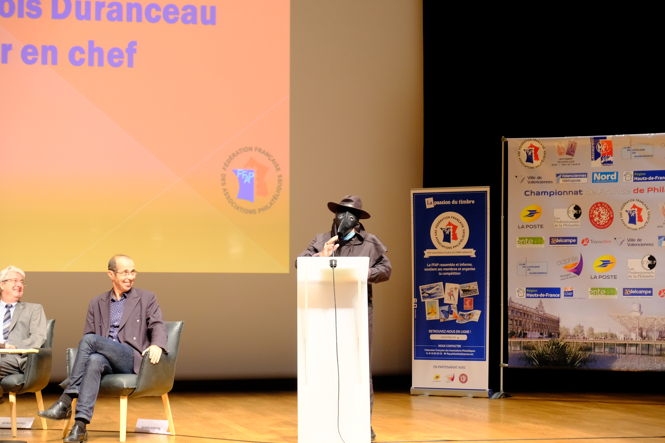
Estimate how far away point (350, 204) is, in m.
10.518
